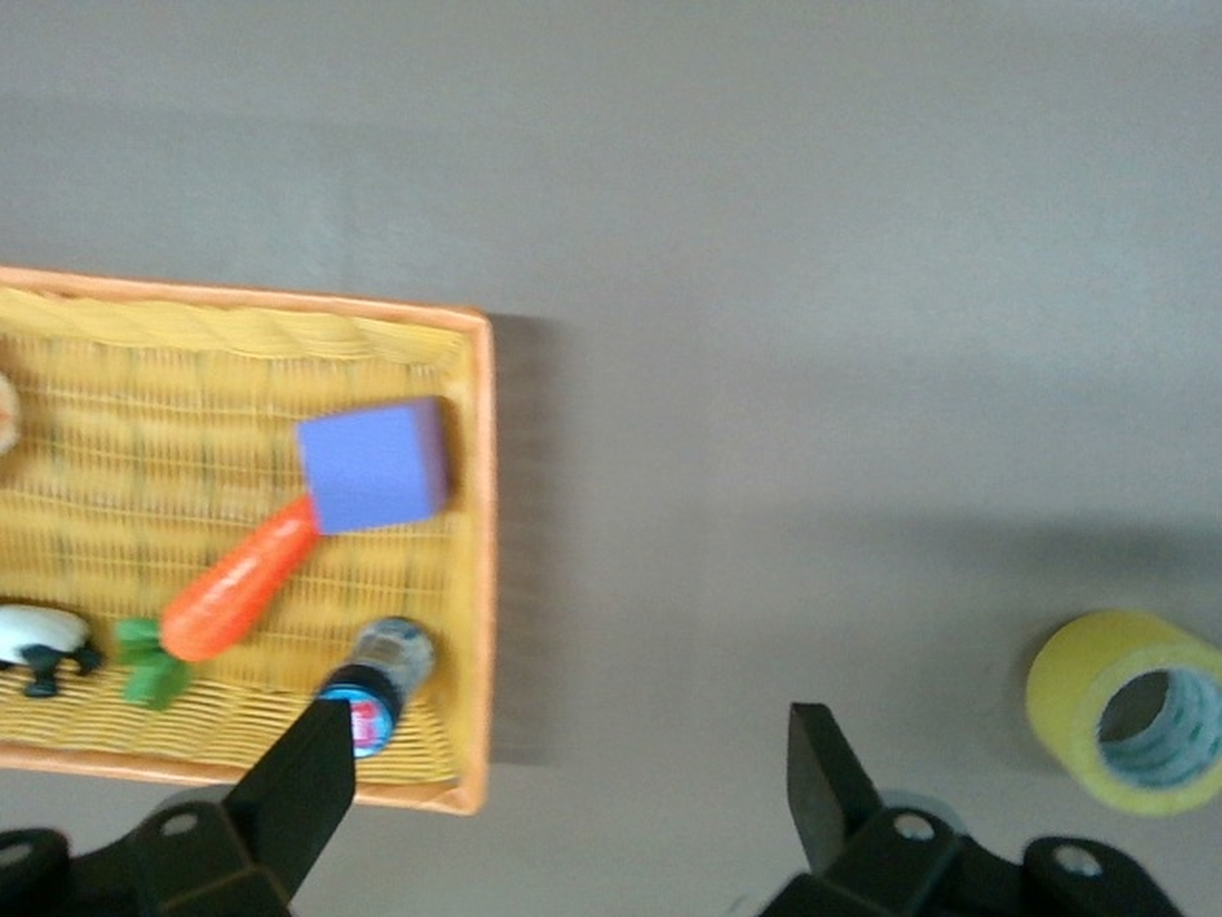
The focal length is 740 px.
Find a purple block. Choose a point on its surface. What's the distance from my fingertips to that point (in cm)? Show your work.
Where the fingertips would meet: pixel (570, 746), depth ~ 16.4 cm
Purple block: pixel (373, 465), depth ~ 38.1 cm
Forward = object depth - fingertip depth = 38.1 - 16.4 = 21.7 cm
Right of the fingertips ~ -11.5 cm
Down from the fingertips ~ -6.3 cm
Straight-line distance = sqrt(forward**2 + right**2 + down**2) = sqrt(21.7**2 + (-11.5)**2 + (-6.3)**2) = 25.4 cm
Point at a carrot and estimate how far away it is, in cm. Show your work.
Pixel: (239, 583)
Opposite edges: (222, 559), (268, 605)
Apparent size = sqrt((268 - 222)**2 + (605 - 559)**2) = 65 px
Physical size ~ 3.7 cm
Distance from the camera = focal length * physical size / apparent size = 740 * 3.7 / 65 = 42.1 cm
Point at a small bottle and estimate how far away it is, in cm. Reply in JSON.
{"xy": [384, 677], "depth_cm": 39.5}
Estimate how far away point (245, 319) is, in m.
0.387
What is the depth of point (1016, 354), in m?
0.433
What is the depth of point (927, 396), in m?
0.439
